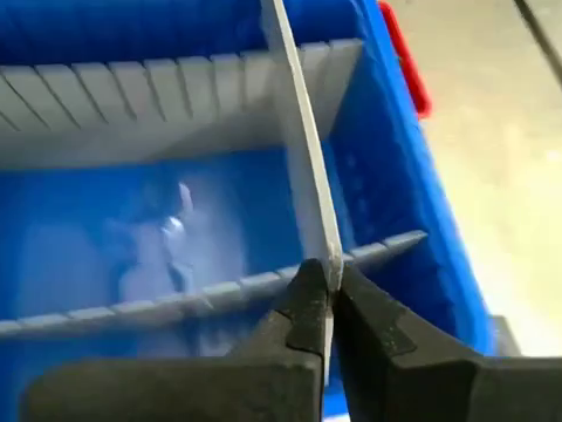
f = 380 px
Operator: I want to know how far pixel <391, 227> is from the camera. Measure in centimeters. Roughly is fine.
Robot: It's 39 centimeters away.
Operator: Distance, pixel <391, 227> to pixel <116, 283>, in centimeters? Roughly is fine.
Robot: Estimated: 32 centimeters.
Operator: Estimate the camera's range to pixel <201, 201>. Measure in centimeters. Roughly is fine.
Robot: Looks like 49 centimeters.
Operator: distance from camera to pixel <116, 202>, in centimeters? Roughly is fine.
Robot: About 49 centimeters.
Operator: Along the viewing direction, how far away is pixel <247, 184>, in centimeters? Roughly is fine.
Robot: Roughly 51 centimeters from the viewpoint.
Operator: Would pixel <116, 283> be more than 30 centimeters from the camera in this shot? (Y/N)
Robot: Y.
